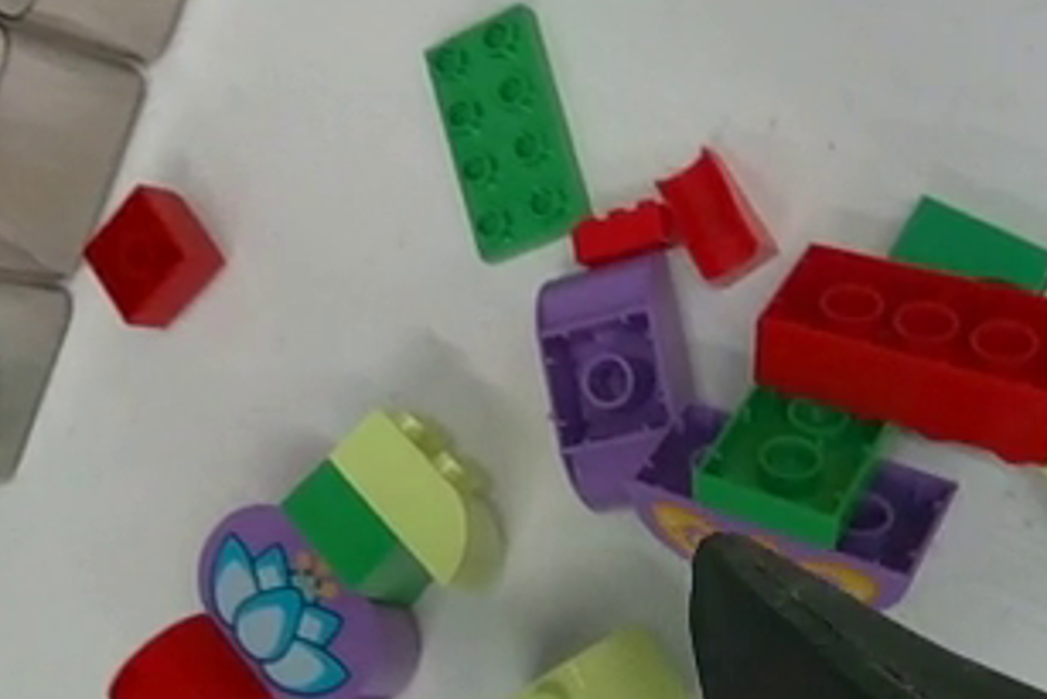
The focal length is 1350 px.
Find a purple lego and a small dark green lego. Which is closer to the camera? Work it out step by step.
Purple lego: pixel (608, 325), depth ~ 33.5 cm
Small dark green lego: pixel (792, 462), depth ~ 28.9 cm
Depths: 28.9 < 33.5
Closer to the camera: small dark green lego
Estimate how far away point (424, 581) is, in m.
0.374
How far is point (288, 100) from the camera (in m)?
0.412
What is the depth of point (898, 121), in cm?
31.6
